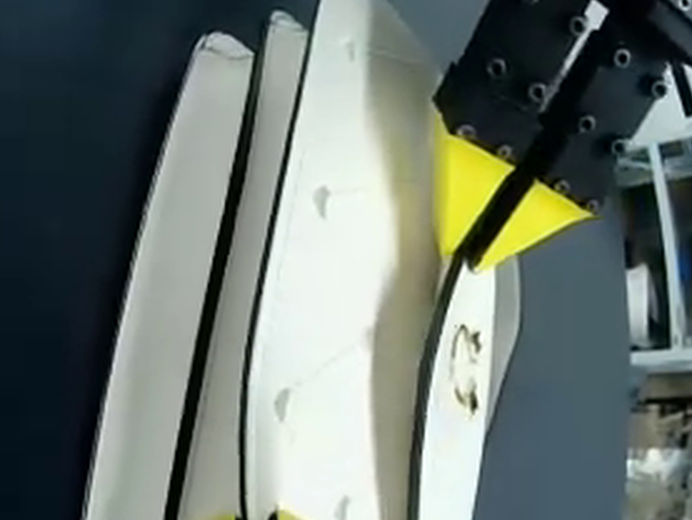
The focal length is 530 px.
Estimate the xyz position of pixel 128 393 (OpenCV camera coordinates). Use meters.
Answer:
(-0.058, 0.036, 0.130)

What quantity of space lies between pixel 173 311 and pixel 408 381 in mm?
71

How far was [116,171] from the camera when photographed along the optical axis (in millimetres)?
142

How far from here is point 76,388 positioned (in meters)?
0.122

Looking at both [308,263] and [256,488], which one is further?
[308,263]

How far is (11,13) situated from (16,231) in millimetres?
68

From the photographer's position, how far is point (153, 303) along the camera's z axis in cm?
14.1

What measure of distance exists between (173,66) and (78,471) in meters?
0.131

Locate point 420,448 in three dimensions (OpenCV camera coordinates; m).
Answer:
(0.023, 0.054, 0.146)

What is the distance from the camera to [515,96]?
0.436ft

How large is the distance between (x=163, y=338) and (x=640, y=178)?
10.475 feet

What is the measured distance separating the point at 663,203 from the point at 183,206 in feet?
9.441

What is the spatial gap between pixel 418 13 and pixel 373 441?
278 mm

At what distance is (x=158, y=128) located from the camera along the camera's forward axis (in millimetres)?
156

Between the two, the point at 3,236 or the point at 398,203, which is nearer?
the point at 3,236

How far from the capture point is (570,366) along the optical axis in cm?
44.1

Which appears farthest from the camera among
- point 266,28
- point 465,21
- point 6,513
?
point 465,21

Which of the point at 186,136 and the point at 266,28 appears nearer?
the point at 186,136

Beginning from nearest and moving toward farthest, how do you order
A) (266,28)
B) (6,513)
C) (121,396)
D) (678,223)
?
(6,513)
(121,396)
(266,28)
(678,223)

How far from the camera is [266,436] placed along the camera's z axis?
0.353 feet

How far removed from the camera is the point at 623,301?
0.690 metres

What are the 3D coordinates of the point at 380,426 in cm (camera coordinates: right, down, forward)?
(1.0, 4.5, 13.9)

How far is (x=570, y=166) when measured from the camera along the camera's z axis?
14.1cm
